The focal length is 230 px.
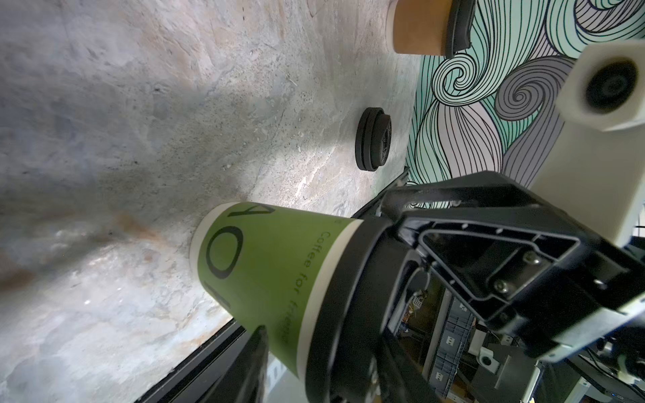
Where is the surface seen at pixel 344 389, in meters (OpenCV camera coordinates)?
(0.010, 0.063, 0.084)

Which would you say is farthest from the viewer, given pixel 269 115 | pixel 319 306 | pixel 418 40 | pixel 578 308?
pixel 418 40

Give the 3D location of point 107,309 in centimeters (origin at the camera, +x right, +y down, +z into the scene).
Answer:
(-10.5, 4.8, 11.3)

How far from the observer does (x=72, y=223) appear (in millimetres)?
96

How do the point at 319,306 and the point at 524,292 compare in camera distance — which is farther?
the point at 524,292

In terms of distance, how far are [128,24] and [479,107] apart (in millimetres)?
712

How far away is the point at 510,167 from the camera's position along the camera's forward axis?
584 mm

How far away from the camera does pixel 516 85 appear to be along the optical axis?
1.751ft

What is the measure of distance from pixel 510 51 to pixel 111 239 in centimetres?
76.8

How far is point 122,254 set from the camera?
11.4cm

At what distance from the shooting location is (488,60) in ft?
1.789

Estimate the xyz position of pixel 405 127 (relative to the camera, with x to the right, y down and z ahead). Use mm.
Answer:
(220, -187, 566)

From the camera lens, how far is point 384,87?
0.379 metres

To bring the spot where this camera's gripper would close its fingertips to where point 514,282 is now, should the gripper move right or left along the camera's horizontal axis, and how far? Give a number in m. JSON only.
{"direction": "right", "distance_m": 0.105}

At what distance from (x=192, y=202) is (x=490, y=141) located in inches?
28.02

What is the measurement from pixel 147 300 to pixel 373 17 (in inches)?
14.43

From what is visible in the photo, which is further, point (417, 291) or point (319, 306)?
point (417, 291)

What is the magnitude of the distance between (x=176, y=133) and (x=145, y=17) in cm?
4.8

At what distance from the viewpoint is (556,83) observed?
500mm

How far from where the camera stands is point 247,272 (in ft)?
0.366

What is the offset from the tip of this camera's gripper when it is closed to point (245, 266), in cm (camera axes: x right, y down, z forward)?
(-3.6, -2.3, 1.9)

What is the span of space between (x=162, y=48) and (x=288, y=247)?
0.359ft

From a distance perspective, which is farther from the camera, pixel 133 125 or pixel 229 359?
pixel 229 359

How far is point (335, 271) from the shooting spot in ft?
0.295

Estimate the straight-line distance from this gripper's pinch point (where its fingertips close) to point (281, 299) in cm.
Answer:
2.1

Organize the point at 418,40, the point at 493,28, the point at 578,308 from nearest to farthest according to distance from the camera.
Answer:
the point at 578,308 < the point at 418,40 < the point at 493,28

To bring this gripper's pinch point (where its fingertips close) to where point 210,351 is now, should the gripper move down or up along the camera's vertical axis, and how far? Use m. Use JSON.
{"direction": "down", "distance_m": 0.053}
